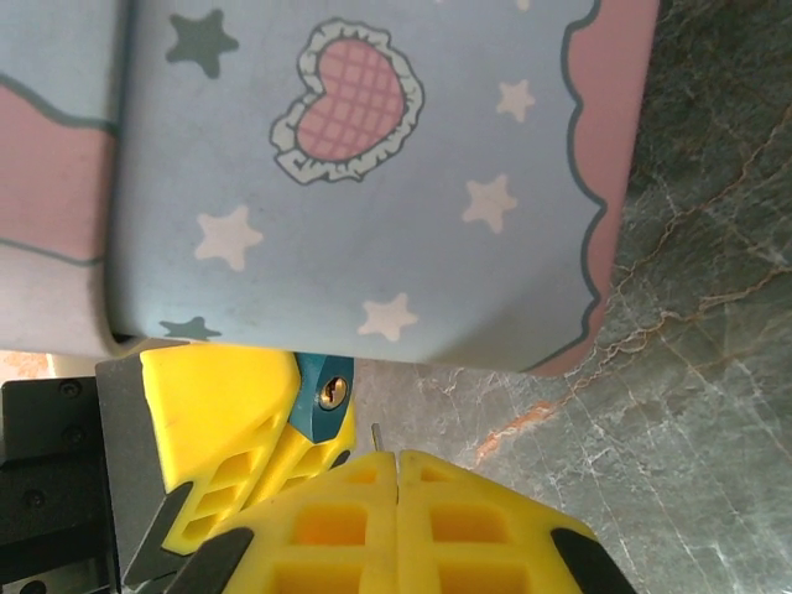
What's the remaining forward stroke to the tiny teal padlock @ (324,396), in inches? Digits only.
0.8
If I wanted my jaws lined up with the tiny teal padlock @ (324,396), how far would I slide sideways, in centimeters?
1.8 to the left
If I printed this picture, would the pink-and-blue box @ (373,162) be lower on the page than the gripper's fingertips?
no
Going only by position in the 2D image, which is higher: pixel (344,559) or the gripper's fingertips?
the gripper's fingertips
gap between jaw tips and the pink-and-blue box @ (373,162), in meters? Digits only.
0.063
